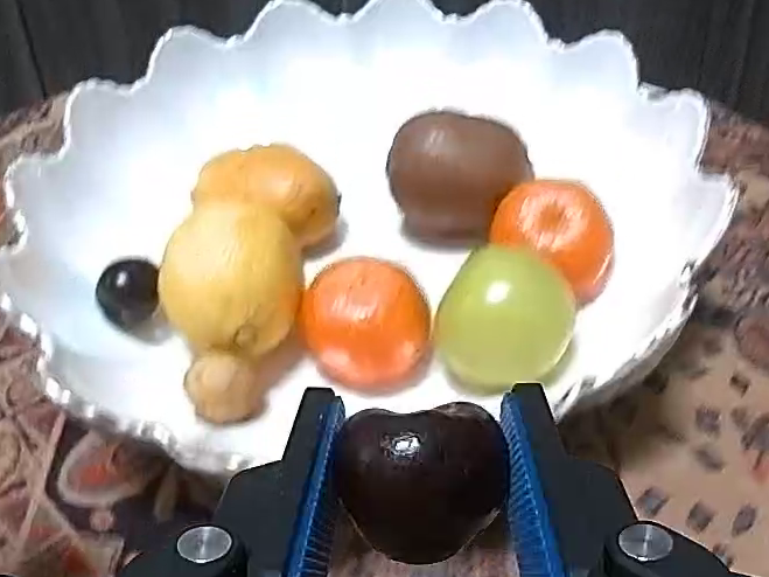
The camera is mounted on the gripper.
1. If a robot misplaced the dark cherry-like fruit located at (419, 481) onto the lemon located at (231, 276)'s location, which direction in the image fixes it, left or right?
right
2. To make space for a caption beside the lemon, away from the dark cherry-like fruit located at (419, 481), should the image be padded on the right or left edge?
left
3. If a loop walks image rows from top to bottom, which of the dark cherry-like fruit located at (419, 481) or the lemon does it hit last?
the dark cherry-like fruit
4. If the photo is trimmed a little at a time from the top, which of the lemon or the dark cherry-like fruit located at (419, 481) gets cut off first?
the lemon
